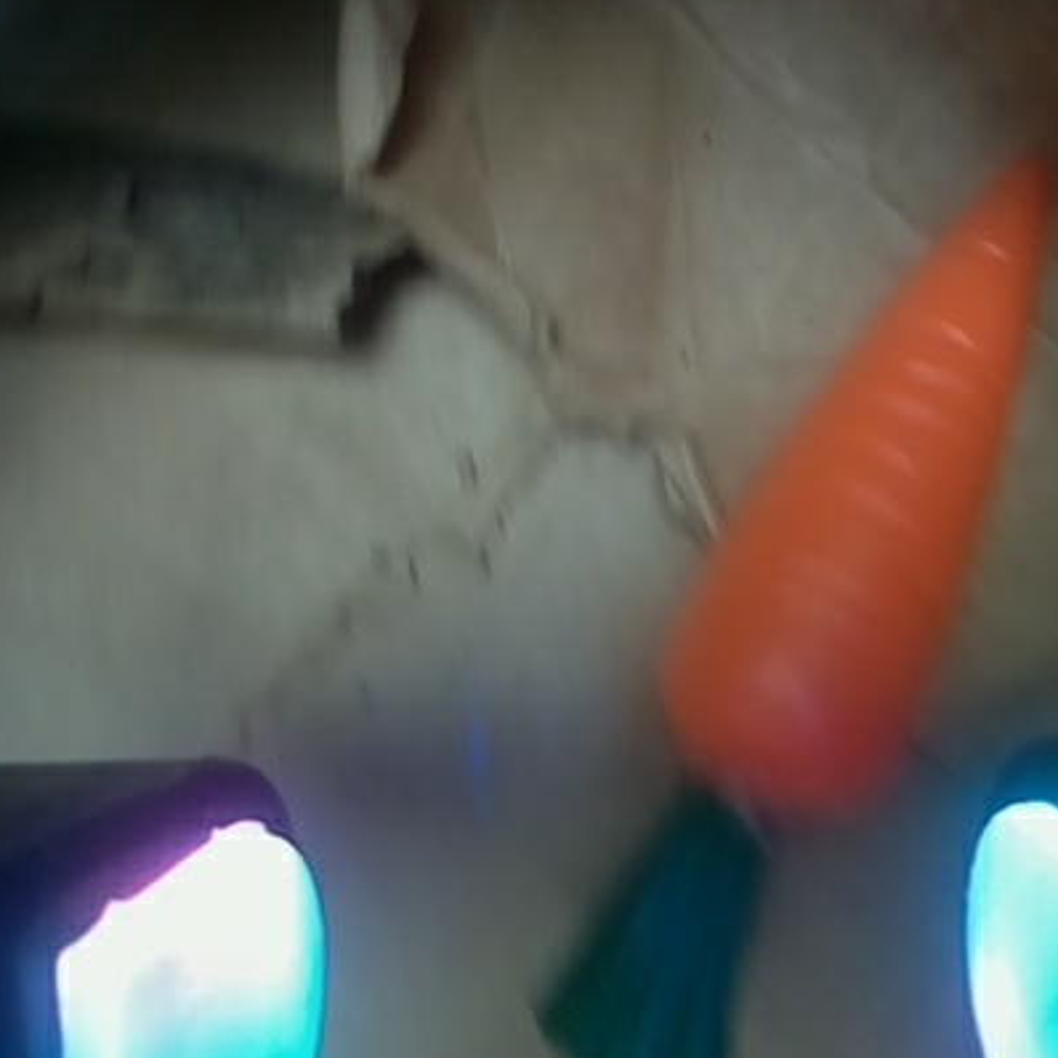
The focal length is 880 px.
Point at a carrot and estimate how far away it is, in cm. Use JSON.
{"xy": [806, 644], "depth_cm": 9.7}
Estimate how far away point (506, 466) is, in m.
0.12
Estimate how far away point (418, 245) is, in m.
0.11
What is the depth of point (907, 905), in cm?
11.7
